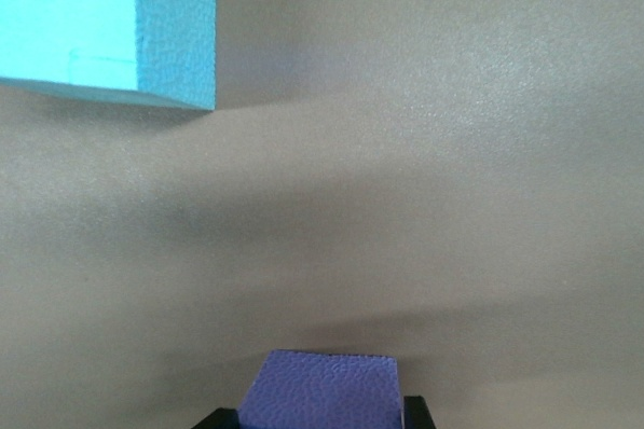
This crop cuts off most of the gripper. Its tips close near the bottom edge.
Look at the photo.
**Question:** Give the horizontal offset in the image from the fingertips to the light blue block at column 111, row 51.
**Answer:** Left 0.054 m.

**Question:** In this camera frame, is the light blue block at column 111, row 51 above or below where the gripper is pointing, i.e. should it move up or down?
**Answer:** Up.

